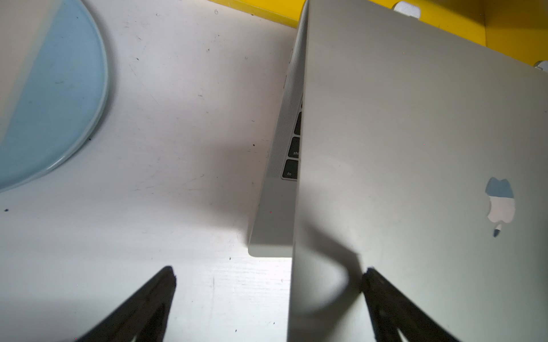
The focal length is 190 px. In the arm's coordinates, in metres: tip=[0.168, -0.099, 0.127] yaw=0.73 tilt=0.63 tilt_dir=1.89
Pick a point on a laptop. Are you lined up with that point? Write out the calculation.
Laptop: at (423, 182)
Where the gripper would land, going straight down: (239, 228)
Error right in the image ≈ 0.090 m
Error up in the image ≈ 0.043 m
Image right, in the arm's axes = (cos(yaw), sin(yaw)) = (cos(0.73), sin(0.73)) = (0.745, 0.667)
Image up, in the arm's axes = (-sin(yaw), cos(yaw)) = (-0.667, 0.745)
Move = error right × image right + error up × image up = 0.090 × (0.745, 0.667) + 0.043 × (-0.667, 0.745) = (0.038, 0.092) m
Goal = tip + move = (0.168, -0.099) + (0.038, 0.092) = (0.206, -0.007) m
Distance to move = √(0.038² + 0.092²) = 0.100 m
Lined up (within 0.02 m)? 0.100 ≥ 0.02, so no
